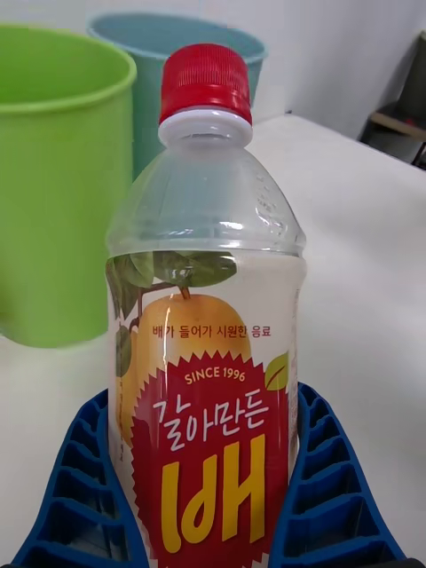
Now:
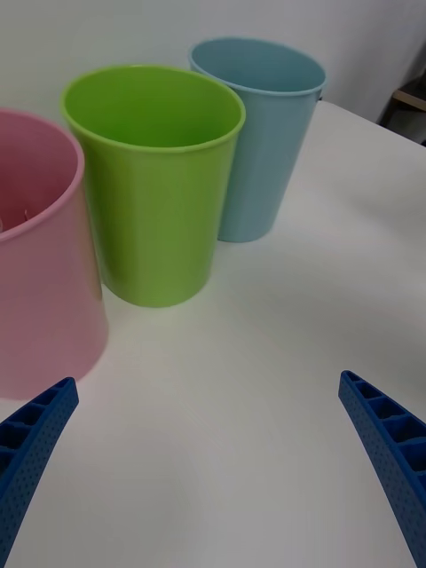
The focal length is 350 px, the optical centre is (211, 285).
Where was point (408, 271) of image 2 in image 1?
[384, 297]
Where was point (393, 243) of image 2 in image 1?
[366, 264]
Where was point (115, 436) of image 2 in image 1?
out of view
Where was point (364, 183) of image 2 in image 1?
[334, 197]
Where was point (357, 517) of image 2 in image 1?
out of view
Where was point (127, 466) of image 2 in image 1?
out of view
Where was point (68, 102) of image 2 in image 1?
out of view
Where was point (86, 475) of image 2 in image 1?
out of view
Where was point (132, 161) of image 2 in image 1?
out of view
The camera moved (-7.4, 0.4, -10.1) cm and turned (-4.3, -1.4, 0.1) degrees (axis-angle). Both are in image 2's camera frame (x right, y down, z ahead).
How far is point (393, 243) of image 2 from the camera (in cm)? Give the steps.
Same point in image 1: (366, 264)
Lens distortion: small
With the camera's turn undone = (366, 264) rotated by (4.3, 1.4, -0.1) degrees = (377, 237)
Parallax in x = 377 - 393 = -16 px
Pixels from centre = 377 - 211 = 166 px
Depth = (focal length * move right - pixels from centre * move ahead) / parallax = (350 * (-7.4) - 166 * (-10.1)) / (-16) = (-2590 - (-1676.6)) / (-16) = -913.4 / (-16) = 57.1 cm
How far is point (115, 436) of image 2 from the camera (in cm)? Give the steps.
Same point in image 1: out of view, so can't triangulate
Estimated depth: about 34.5 cm
